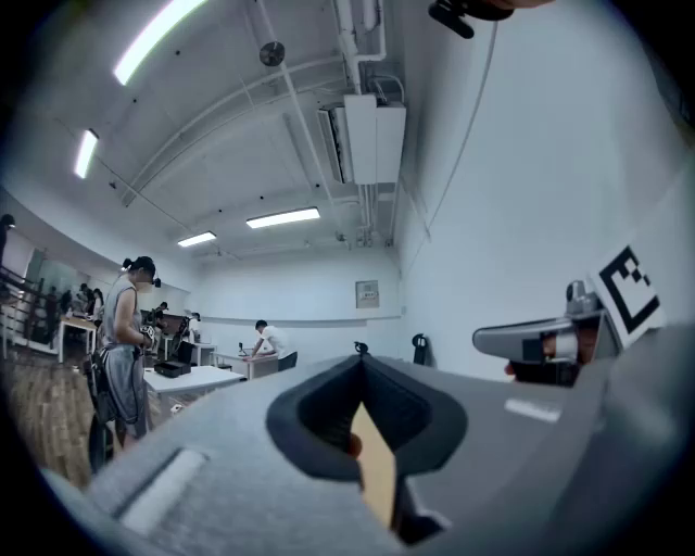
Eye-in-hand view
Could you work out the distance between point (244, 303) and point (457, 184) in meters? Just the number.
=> 4.30
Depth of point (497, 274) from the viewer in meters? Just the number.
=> 0.63
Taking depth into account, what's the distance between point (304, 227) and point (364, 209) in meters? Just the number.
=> 1.32
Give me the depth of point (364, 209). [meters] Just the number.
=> 2.51
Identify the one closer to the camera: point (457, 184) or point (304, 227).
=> point (457, 184)
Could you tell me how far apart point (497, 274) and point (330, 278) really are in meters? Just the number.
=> 2.97
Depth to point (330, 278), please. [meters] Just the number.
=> 3.35
